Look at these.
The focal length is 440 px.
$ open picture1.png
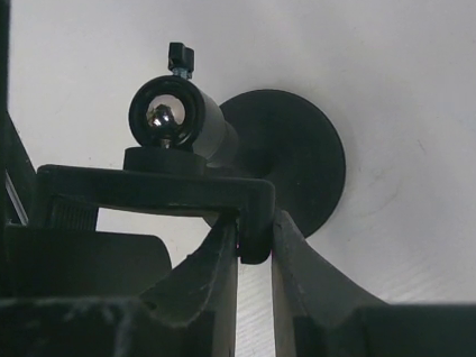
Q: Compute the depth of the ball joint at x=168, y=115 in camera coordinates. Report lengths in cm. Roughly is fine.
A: 15 cm
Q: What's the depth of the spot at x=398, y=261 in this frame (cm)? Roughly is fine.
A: 28 cm
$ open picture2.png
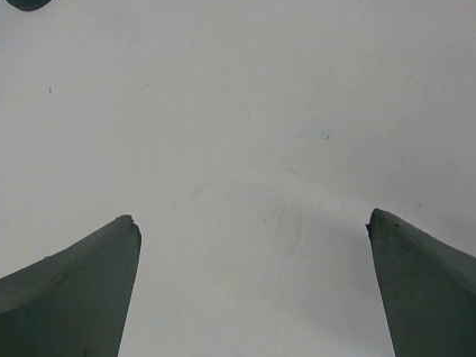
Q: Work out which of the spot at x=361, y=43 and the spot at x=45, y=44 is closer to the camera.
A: The spot at x=361, y=43
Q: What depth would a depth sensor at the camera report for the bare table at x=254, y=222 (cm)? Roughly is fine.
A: 34 cm
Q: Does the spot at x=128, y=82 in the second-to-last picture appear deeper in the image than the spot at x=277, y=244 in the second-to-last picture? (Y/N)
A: Y
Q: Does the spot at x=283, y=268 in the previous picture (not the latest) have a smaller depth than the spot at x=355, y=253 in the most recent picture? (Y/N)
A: Y
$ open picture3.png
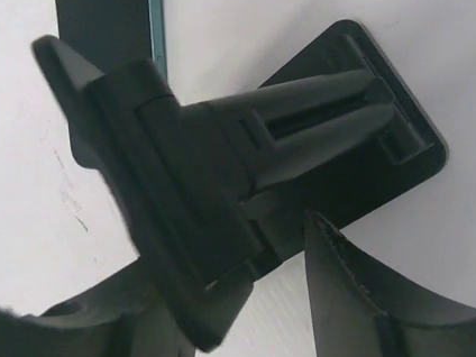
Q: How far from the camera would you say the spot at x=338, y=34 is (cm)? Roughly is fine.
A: 17 cm
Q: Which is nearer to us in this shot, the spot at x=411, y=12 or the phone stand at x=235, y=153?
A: The phone stand at x=235, y=153
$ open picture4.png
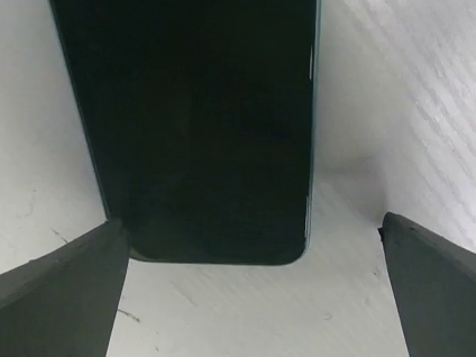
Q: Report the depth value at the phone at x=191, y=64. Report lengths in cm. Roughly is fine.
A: 12 cm
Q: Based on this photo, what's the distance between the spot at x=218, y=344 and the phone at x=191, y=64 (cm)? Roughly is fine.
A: 13 cm
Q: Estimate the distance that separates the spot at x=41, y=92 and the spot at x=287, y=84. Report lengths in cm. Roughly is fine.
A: 8 cm
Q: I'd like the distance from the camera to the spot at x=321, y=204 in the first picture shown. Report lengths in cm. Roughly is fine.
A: 29 cm
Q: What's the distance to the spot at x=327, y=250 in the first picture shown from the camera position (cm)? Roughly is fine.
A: 30 cm
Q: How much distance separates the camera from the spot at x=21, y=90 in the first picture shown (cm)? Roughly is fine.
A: 38 cm
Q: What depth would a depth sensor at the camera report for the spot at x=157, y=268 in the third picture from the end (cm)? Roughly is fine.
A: 37 cm
